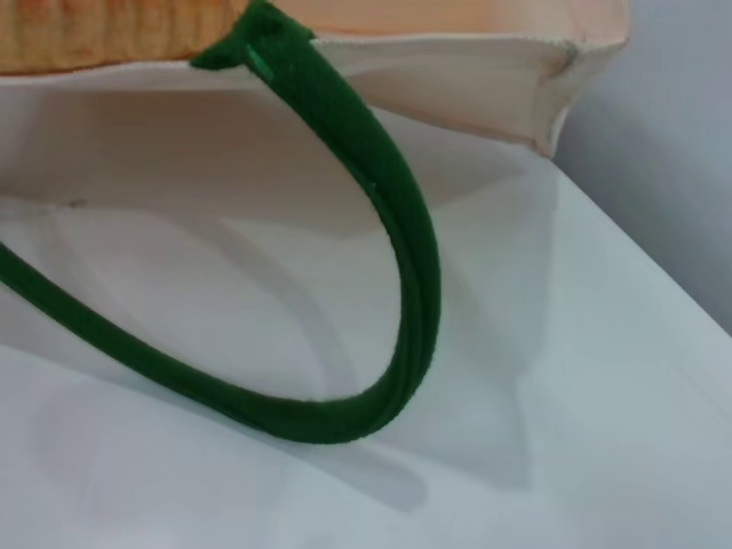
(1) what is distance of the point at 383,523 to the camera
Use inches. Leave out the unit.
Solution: 9.4
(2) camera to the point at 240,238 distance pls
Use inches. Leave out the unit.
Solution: 12.7
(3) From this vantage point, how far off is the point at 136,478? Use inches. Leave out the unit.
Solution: 9.3
